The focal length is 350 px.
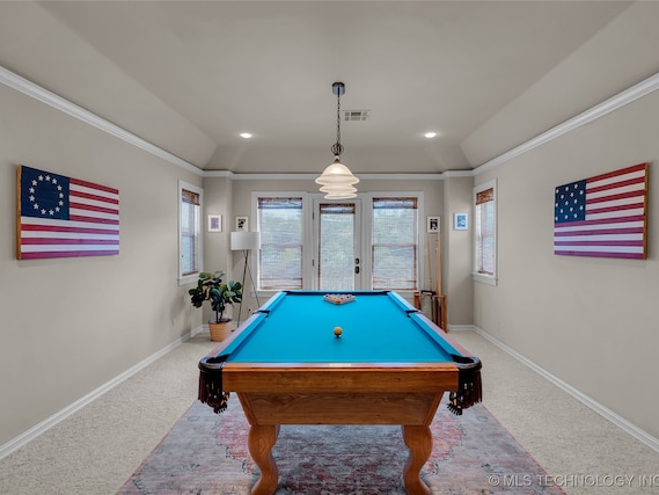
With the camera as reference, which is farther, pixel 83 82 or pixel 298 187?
pixel 298 187

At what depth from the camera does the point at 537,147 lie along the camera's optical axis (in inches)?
146

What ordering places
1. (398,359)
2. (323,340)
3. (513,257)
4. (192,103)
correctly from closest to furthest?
(398,359)
(323,340)
(192,103)
(513,257)

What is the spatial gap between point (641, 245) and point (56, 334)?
4.34 meters

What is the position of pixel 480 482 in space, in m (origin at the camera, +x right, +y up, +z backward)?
(0.86, -1.35, -2.01)

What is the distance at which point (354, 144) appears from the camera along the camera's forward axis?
16.0ft

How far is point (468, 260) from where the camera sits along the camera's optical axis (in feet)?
17.7

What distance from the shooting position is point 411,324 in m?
2.40

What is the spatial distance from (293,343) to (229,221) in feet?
12.9

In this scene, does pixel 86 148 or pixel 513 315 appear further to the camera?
pixel 513 315

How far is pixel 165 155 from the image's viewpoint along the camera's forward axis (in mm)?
4284

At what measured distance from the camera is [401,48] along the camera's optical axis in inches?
99.5

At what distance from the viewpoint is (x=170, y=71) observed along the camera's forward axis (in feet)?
9.37

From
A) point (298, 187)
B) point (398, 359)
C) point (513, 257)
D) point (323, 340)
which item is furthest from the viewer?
point (298, 187)

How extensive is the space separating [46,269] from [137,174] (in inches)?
58.7

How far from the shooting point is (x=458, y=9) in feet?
6.95

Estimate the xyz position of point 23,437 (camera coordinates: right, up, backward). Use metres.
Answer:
(-2.09, -1.30, -2.40)

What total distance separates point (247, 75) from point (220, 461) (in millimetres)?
2886

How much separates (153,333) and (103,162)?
1.96 metres

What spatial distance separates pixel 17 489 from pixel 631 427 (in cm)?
394

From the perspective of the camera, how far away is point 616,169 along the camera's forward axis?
2694mm

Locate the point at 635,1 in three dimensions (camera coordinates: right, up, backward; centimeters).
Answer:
(173, 139, -199)

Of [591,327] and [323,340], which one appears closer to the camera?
[323,340]
